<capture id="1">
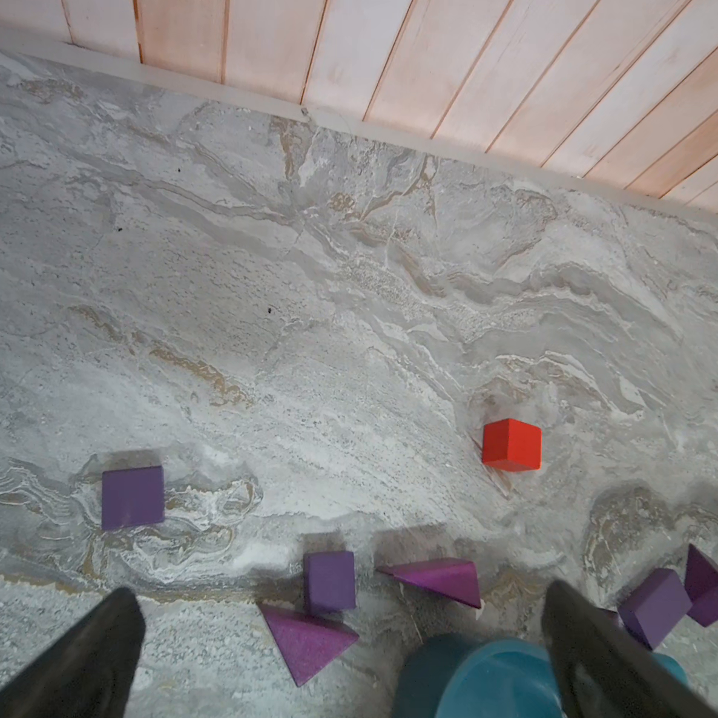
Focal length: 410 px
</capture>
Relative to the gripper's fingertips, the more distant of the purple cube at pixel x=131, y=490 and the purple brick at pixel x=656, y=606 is the purple brick.
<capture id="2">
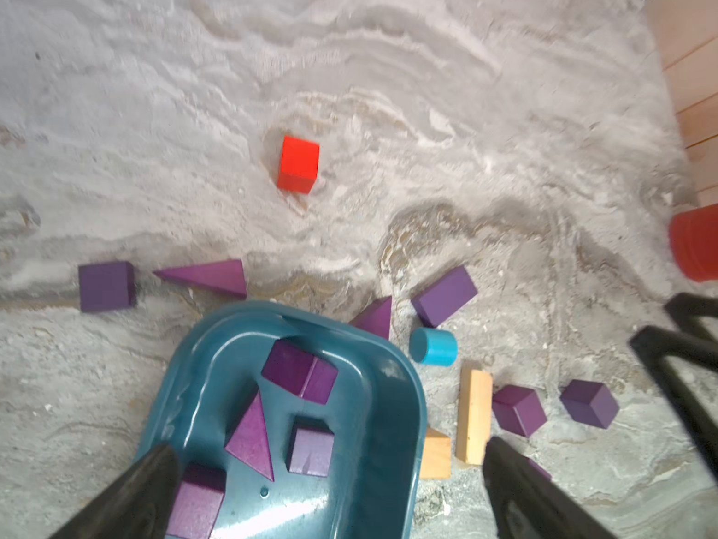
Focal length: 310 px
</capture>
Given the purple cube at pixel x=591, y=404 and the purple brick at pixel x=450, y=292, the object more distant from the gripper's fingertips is the purple cube.
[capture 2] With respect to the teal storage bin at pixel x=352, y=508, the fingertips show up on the left side of the frame.
